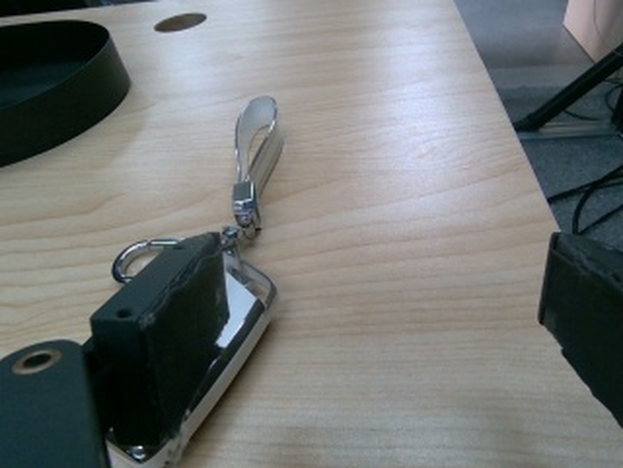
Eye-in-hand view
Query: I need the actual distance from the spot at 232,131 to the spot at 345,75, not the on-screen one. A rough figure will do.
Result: 88 millimeters.
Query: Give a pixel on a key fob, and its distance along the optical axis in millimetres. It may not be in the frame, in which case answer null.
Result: 248,322, 136 millimeters
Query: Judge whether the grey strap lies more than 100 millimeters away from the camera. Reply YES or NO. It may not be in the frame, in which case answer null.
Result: YES.
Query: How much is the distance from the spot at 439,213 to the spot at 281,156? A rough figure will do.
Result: 90 millimeters.
